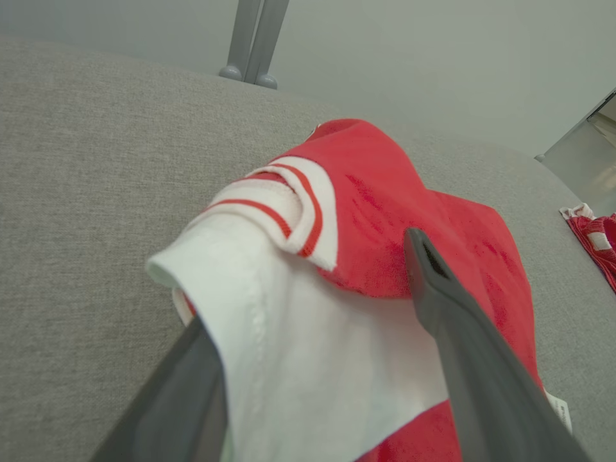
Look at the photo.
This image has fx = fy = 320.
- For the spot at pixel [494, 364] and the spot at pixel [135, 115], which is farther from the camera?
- That would be the spot at pixel [135, 115].
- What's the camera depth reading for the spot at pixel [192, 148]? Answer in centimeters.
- Roughly 21.0 cm.
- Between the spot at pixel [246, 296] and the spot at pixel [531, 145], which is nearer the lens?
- The spot at pixel [246, 296] is the nearer one.
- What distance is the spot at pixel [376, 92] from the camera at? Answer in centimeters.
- Around 66.6 cm.
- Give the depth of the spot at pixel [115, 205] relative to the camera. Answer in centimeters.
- I'd estimate 16.5 cm.
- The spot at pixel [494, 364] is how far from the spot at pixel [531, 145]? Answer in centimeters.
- ~114.1 cm
